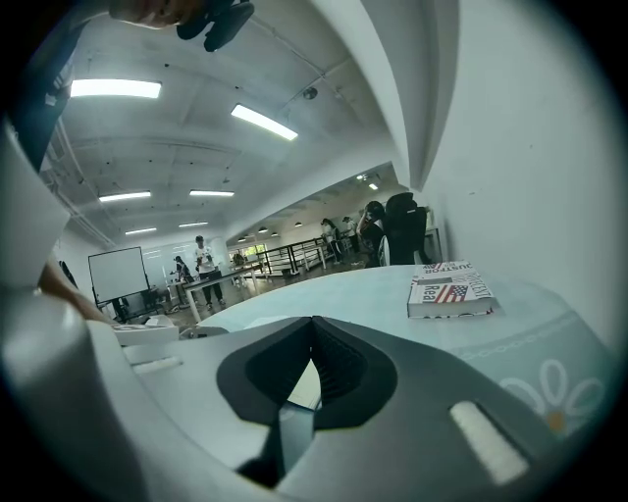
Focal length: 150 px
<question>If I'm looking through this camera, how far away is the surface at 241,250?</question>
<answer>527.6 cm</answer>
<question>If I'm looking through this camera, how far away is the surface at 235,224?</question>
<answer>550.0 cm</answer>
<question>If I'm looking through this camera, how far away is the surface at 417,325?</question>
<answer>23.7 cm</answer>
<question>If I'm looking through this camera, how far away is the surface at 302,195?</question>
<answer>386.4 cm</answer>
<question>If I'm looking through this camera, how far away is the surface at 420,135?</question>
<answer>75.4 cm</answer>
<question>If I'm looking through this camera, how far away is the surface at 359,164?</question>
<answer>284.3 cm</answer>
